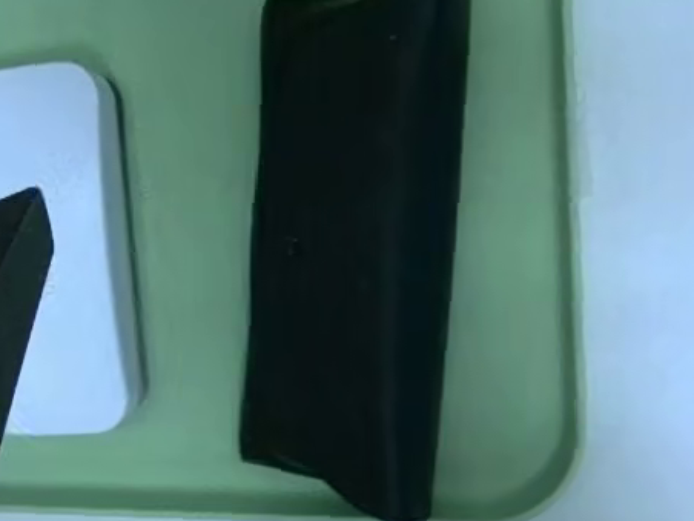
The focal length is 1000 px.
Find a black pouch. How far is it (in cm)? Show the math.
Position in the image: (361, 43)
Opposite edges: (253, 236), (453, 247)
Apparent size = √((453 − 253)² + (247 − 236)²) = 200 px
Real size ≈ 6.5 cm
Depth = focal length × real size ÷ apparent size = 1000 × 6.5 ÷ 200 = 32.5 cm
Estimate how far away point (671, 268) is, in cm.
32.6
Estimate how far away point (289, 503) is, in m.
0.362
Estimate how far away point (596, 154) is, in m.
0.330
